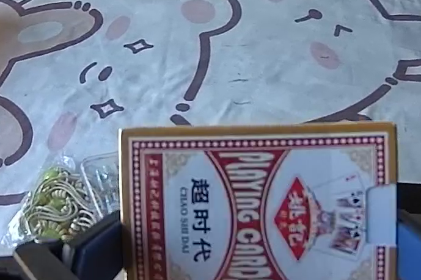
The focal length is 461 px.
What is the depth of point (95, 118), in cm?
47.1
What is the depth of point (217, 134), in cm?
11.8
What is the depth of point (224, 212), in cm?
11.5
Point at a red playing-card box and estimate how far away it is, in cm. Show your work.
Position in the image: (259, 212)
Opposite edges: (122, 219), (396, 213)
Apparent size = √((396 - 122)² + (219 - 213)²) = 274 px
True size ≈ 7.2 cm
Distance = focal length · true size / apparent size = 461 · 7.2 / 274 = 12.1 cm
